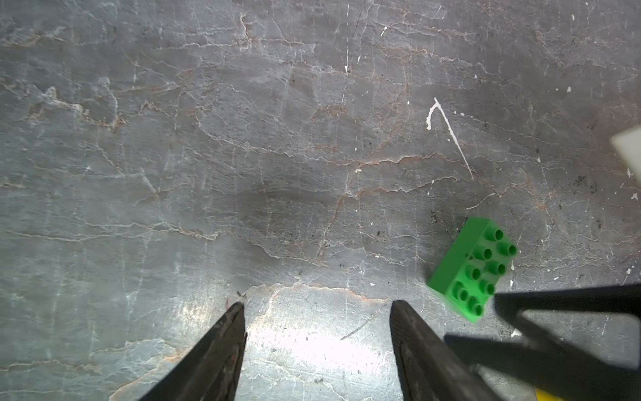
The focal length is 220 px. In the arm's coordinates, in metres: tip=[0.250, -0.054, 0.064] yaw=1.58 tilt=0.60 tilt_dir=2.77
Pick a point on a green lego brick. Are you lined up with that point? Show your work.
Green lego brick: at (471, 271)
Spot straight below the gripper: (299, 280)
Gap right in the picture ~ 0.117 m
Gap up in the picture ~ 0.003 m
Picture right, in the arm's axes = (cos(yaw), sin(yaw)) = (cos(1.58), sin(1.58)) = (-0.009, 1.000)
Picture up, in the arm's axes = (-sin(yaw), cos(yaw)) = (-1.000, -0.009)
Move = gap right * picture right + gap up * picture up = 0.117 * (-0.009, 1.000) + 0.003 * (-1.000, -0.009) = (-0.004, 0.117) m
Target = tip + move = (0.250, -0.054) + (-0.004, 0.117) = (0.246, 0.063) m
Distance to move = sqrt((-0.004)**2 + 0.117**2) = 0.117 m
Lined up (within 0.02 m)? 0.117 >= 0.02, so no
